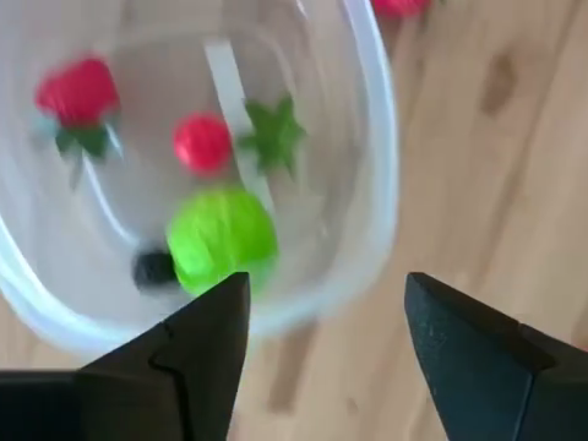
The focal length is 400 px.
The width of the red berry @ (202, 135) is 26 millimeters.
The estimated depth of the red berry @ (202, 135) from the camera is 183 millimeters.
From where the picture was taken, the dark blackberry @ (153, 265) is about 195 millimeters away.
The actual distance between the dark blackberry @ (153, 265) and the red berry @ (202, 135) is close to 68 millimeters.
